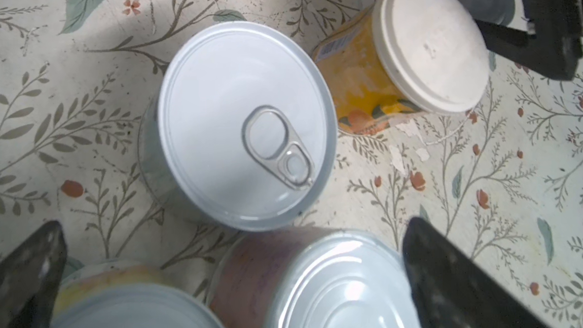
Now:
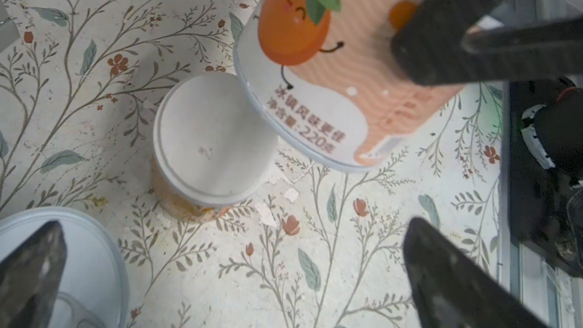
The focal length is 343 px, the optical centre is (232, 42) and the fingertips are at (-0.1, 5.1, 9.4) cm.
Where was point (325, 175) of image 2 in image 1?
[456, 153]
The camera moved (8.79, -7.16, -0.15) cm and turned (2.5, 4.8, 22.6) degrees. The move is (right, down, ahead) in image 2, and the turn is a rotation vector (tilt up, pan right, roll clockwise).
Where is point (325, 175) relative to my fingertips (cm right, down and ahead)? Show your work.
In image 1: (456, 153)
Lens distortion: small
With the camera's turn undone = (456, 153) rotated by (-2.5, -4.8, -22.6) degrees = (446, 77)
Shift in x = 446 - 325 = 121 px
Pixels from centre = 446 - 232 = 214 px
Depth = (focal length × move right - pixels from centre × move ahead) / shift = (343 × 8.79 - 214 × (-0.15)) / 121 = (3014.97 - (-32.1)) / 121 = 3047.07 / 121 = 25.2 cm
Right of the camera ≈ 6.8 cm
Down from the camera ≈ 9.1 cm
Offset = (right, down, depth) - fingertips = (6.8, 9.1, 25.2) - (-0.1, 5.1, 9.4) = (6.9, 4.0, 15.8) cm
If I closed now, would that point be between the fingertips? no
